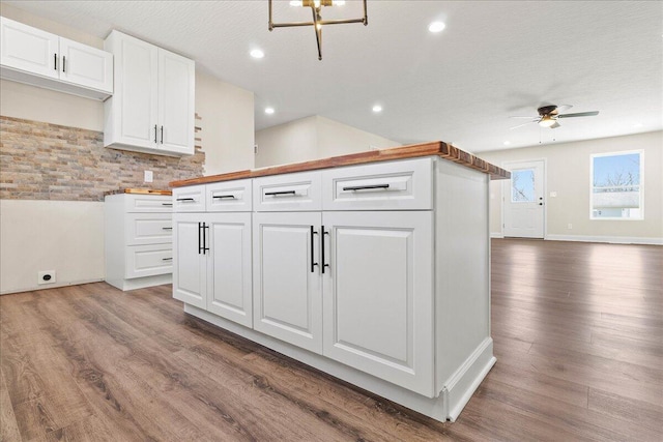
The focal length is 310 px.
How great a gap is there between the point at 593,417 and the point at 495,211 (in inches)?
353

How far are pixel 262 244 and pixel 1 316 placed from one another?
2.15 metres

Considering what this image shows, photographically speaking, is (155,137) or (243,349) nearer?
(243,349)

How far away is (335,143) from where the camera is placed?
21.4 ft

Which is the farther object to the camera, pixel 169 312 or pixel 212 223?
pixel 169 312

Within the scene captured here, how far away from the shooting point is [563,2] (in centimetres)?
281

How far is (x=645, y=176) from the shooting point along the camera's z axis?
7.09 meters

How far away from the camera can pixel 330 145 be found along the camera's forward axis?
6402 mm

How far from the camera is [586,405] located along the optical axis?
3.70ft

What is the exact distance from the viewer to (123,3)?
9.22 feet

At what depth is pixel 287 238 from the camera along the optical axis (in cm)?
146

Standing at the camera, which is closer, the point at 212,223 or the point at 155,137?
the point at 212,223

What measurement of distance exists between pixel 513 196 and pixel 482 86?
5.32 metres

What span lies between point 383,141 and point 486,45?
4455 mm

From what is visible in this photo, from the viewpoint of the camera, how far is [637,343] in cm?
167

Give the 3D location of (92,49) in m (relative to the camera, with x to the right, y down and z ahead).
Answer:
(-2.33, -1.68, 3.07)

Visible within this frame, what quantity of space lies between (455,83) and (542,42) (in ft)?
3.92

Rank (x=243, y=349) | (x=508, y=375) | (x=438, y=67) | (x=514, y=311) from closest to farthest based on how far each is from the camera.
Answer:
1. (x=508, y=375)
2. (x=243, y=349)
3. (x=514, y=311)
4. (x=438, y=67)

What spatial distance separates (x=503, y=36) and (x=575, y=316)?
2900 millimetres

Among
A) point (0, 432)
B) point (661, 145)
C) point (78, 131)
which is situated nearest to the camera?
point (0, 432)

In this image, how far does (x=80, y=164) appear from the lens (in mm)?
3234

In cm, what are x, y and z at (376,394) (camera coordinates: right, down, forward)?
(17, 67, 121)

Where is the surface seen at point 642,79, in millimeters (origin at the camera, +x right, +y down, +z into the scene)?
(4268, -1946, 4305)
